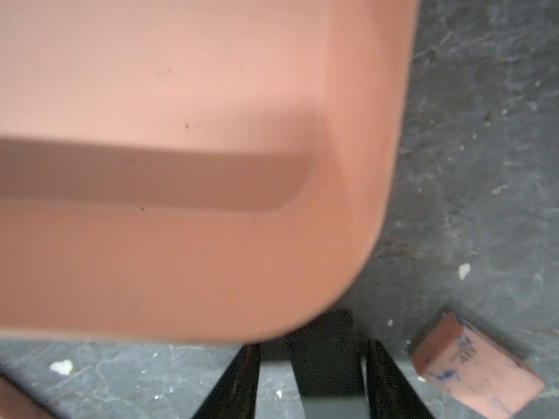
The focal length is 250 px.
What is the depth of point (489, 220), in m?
0.086
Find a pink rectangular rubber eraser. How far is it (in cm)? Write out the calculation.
Position in the image: (460, 361)
Endpoints: (426, 337), (524, 406)
Span in pixels = √((524 - 426)² + (406 - 337)²) = 120 px
True span ≈ 4.9 cm
Depth = focal length × true span / span in pixels = 250 × 4.9 / 120 = 10.2 cm
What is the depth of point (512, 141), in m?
0.079
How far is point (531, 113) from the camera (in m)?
0.076
